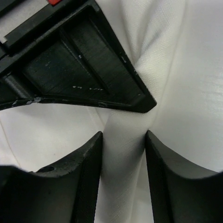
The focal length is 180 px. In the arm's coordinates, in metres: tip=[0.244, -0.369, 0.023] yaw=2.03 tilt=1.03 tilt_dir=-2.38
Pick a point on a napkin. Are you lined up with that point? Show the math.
Napkin: at (159, 56)
Where the gripper would land, going straight down: (122, 134)
Error right in the image ≈ 0.033 m
Error up in the image ≈ 0.060 m
Image right, in the arm's axes = (cos(yaw), sin(yaw)) = (cos(2.03), sin(2.03)) = (-0.443, 0.896)
Image up, in the arm's axes = (-sin(yaw), cos(yaw)) = (-0.896, -0.443)
Move = error right * image right + error up * image up = 0.033 * (-0.443, 0.896) + 0.060 * (-0.896, -0.443) = (-0.068, 0.003) m
Target = tip + move = (0.244, -0.369) + (-0.068, 0.003) = (0.176, -0.366) m
Length of the move = sqrt((-0.068)^2 + 0.003^2) = 0.068 m
Lined up (within 0.02 m)? 0.068 >= 0.02, so no
